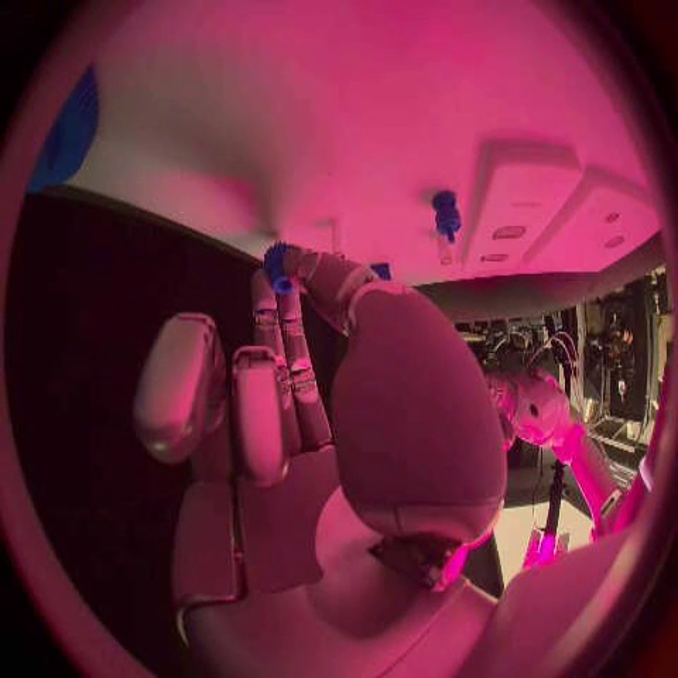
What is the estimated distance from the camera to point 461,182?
69mm

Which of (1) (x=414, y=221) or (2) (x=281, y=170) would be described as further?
(1) (x=414, y=221)

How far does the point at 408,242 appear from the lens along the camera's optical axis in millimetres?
128

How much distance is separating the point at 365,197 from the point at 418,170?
3.0 centimetres

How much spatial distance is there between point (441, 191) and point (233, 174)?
0.336 ft

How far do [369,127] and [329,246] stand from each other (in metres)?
0.09

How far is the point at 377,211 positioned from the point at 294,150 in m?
0.06

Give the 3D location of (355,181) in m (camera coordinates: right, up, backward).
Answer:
(0.010, 0.060, -0.079)

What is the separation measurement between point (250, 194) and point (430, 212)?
10.1 centimetres

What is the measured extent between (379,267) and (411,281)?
6.7 centimetres

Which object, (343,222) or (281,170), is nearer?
(281,170)

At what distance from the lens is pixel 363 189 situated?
0.08 meters

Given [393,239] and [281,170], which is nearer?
[281,170]

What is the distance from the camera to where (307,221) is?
0.354ft

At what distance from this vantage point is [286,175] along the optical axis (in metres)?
0.07

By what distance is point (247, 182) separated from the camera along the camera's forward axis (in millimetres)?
75

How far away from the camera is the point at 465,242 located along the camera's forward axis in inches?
4.47

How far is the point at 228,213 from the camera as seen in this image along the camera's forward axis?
0.09 m

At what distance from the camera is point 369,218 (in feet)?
0.35

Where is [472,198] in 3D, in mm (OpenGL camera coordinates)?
(74, 61, -76)

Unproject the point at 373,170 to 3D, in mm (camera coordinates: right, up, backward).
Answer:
(18, 61, -72)
